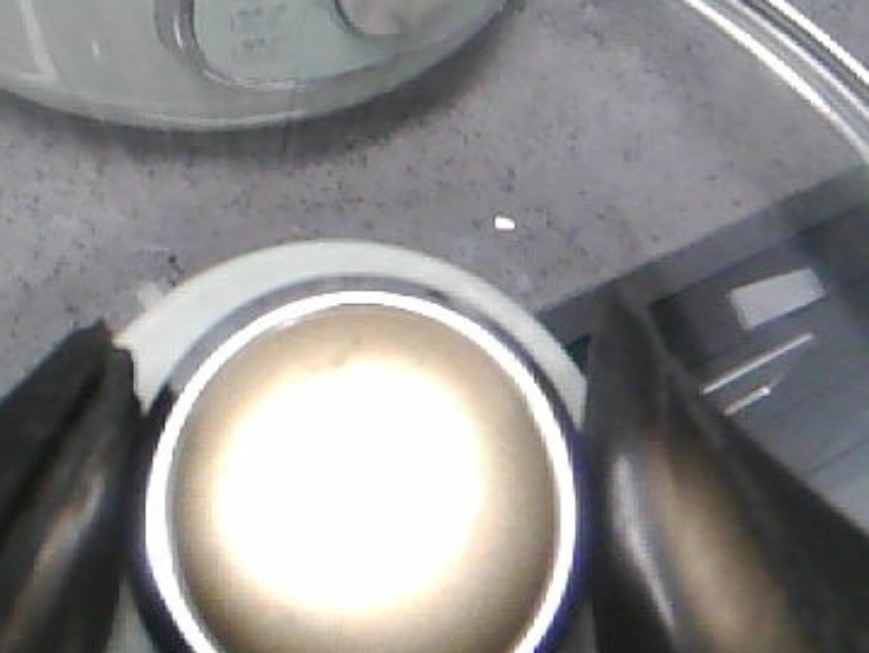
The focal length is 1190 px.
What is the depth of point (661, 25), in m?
0.437
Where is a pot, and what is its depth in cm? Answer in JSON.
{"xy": [256, 8], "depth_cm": 31.5}
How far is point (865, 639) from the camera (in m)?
0.071
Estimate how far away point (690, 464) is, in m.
0.096
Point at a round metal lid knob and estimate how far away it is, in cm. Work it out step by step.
Location: (365, 493)
Edges: (146, 514), (574, 514)
Apparent size = 574 − 146 = 428 px
Actual size ≈ 3.8 cm
Distance = focal length × actual size ÷ apparent size = 1190 × 3.8 ÷ 428 = 10.6 cm
